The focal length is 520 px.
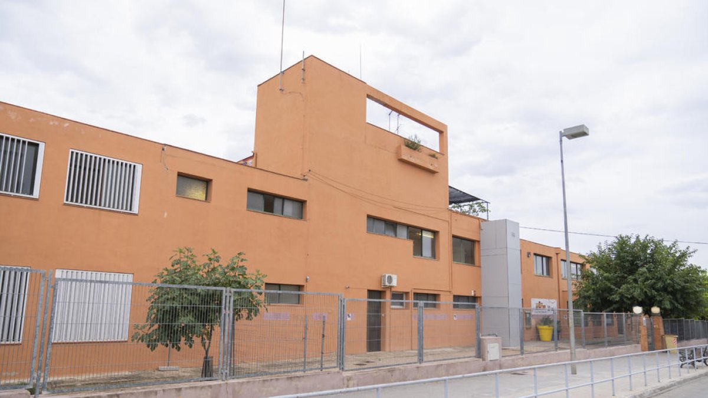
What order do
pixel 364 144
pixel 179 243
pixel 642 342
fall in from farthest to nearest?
pixel 642 342 > pixel 364 144 > pixel 179 243

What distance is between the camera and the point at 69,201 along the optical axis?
502 inches

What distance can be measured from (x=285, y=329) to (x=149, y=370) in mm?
3351

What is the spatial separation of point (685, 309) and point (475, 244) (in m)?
13.0

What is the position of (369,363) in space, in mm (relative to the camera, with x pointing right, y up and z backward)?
(417, -4393, -13922)

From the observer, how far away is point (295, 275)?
17.5 m

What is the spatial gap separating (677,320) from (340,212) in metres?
21.7

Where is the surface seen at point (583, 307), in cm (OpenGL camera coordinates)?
(1377, -652, -3134)

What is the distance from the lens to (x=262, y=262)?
16.6 m

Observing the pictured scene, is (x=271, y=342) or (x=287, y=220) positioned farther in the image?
(x=287, y=220)

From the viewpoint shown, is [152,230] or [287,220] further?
[287,220]

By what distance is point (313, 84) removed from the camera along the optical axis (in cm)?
1961

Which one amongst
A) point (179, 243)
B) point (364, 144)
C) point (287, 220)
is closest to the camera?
point (179, 243)

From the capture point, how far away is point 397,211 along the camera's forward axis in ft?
73.3

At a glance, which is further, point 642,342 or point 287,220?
point 642,342

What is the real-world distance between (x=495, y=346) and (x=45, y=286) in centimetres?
1333

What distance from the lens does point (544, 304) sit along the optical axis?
107 ft

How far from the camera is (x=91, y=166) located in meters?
13.3

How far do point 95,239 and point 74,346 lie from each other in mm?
4049

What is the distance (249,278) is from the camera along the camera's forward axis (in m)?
12.3

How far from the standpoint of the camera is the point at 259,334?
12055 millimetres

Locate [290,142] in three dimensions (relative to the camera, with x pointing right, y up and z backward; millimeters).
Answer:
(-2380, 2103, -19578)

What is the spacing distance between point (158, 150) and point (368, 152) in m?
9.14
